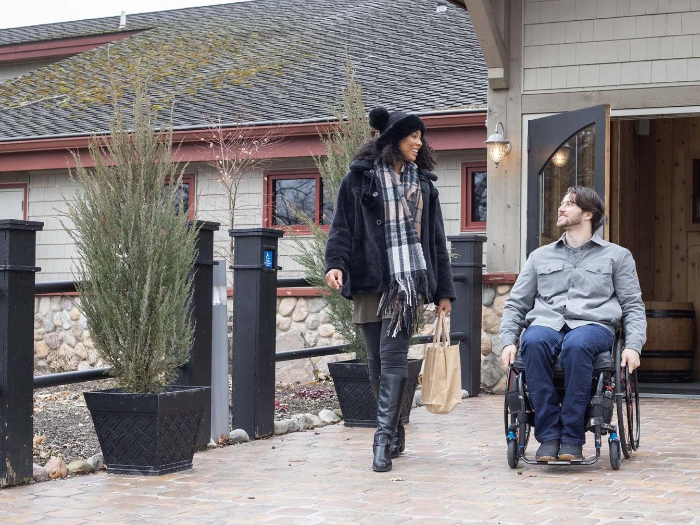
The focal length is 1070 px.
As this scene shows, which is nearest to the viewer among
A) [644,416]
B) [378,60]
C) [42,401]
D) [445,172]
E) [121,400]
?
[121,400]

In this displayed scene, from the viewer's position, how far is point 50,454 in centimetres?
567

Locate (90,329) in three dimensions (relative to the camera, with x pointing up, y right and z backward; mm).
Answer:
(-299, -1156, -4839)

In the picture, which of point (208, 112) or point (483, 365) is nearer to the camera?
point (483, 365)

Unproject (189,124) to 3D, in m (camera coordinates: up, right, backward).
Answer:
(1.56, -1.81, -12.20)

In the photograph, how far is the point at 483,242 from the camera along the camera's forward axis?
862 centimetres

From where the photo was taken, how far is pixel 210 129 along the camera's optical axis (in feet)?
38.8

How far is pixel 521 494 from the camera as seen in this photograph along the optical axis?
4.22m

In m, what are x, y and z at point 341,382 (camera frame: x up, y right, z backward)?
(-0.72, -0.05, -6.46)

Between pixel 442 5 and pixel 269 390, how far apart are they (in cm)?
1079

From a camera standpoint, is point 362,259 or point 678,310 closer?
point 362,259

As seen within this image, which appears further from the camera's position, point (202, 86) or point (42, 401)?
point (202, 86)

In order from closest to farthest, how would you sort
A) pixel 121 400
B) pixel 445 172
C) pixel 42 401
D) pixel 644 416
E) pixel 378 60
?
pixel 121 400 < pixel 644 416 < pixel 42 401 < pixel 445 172 < pixel 378 60

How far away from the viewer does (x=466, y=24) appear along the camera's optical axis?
14585 millimetres

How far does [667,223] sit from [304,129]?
3878mm

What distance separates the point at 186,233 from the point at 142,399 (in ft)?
2.67

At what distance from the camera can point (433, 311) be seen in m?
9.91

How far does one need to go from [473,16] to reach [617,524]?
5.47 m

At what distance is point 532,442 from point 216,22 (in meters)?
13.0

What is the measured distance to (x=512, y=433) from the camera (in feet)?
15.9

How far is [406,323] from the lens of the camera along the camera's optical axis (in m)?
4.89

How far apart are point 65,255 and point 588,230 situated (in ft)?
29.6

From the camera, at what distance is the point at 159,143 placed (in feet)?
16.2
